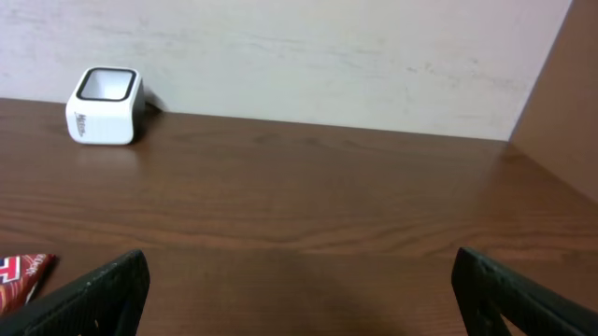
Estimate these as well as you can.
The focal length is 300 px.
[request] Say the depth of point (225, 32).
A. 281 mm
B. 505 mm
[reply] B.
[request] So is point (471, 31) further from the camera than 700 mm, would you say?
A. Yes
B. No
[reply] B.
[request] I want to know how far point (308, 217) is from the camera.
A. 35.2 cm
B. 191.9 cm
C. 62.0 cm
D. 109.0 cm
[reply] A.
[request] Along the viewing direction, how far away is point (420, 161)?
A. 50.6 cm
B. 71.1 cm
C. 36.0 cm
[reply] A.
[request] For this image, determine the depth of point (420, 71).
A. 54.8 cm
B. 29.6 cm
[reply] A.
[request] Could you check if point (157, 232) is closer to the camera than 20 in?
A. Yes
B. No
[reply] A.
